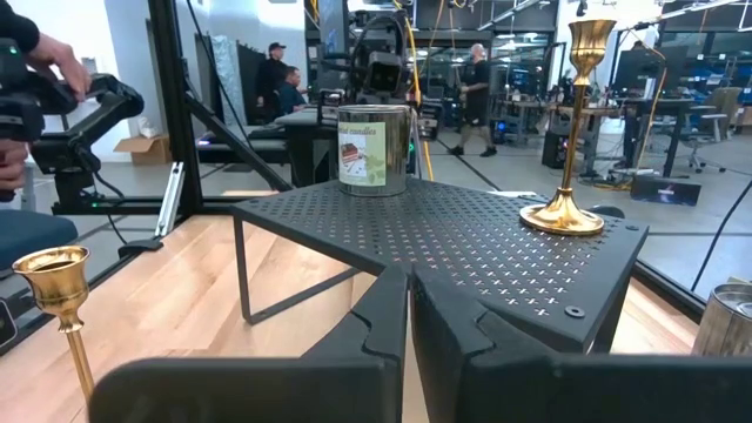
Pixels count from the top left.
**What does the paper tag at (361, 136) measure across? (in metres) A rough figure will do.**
0.05 m

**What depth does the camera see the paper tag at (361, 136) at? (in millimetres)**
389 mm

